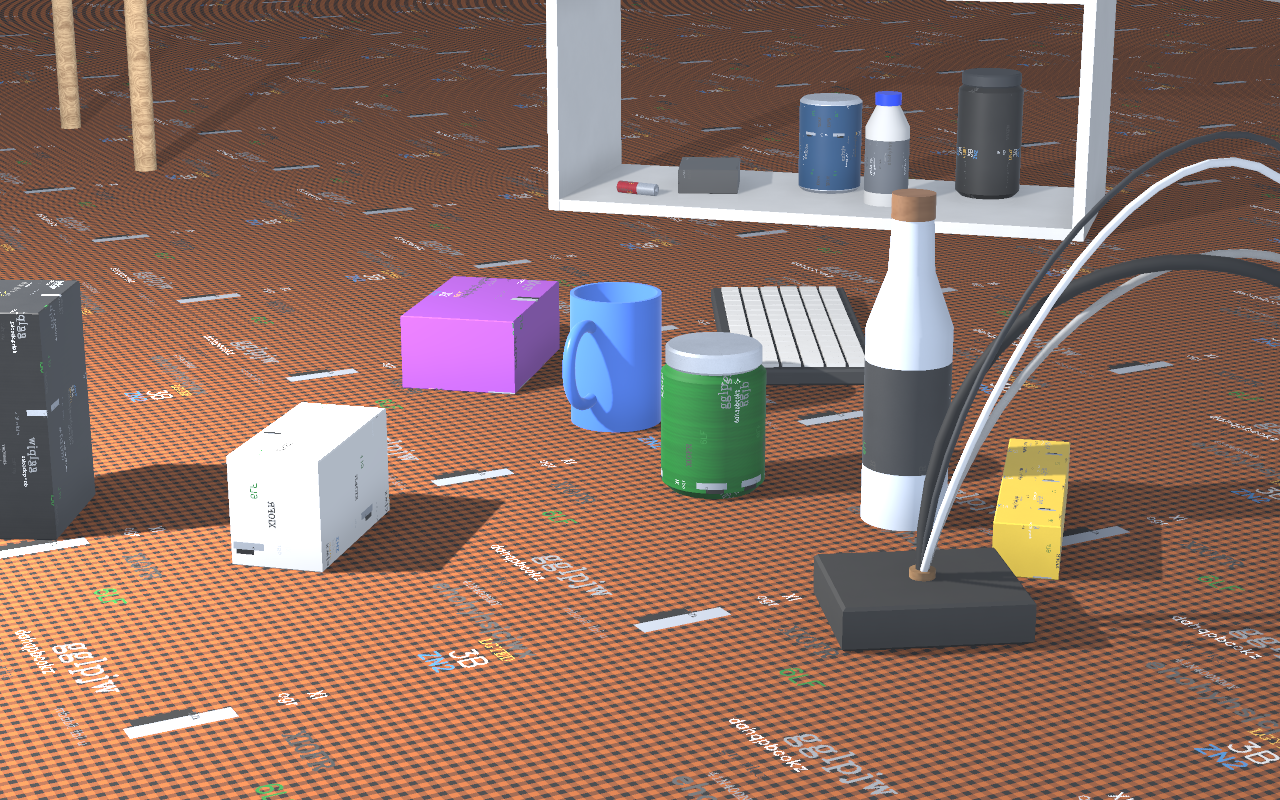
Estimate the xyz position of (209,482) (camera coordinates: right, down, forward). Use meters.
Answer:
(-0.317, 0.061, 1.627)

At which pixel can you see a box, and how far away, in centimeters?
(1032, 507), 145.8 centimeters

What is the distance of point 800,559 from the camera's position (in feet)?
4.822

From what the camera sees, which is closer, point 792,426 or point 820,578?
point 820,578

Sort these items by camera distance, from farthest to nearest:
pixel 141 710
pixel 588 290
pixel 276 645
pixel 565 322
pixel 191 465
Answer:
pixel 565 322 > pixel 588 290 > pixel 191 465 > pixel 276 645 > pixel 141 710

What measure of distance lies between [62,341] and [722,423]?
0.462 m

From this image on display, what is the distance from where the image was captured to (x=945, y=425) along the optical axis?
134.7 centimetres

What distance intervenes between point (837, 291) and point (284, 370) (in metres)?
0.553

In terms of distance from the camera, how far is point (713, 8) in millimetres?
4632

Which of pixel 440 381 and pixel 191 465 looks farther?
pixel 440 381

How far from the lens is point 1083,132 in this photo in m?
2.390

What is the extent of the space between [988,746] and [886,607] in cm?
14.2

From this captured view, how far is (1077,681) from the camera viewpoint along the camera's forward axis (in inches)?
50.25

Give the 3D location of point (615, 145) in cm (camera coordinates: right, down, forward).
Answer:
(-3.1, -32.1, 278.3)

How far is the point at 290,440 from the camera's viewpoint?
4.826 ft

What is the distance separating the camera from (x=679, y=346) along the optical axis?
1581mm

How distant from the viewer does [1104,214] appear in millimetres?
2564

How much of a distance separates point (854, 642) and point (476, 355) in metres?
0.619
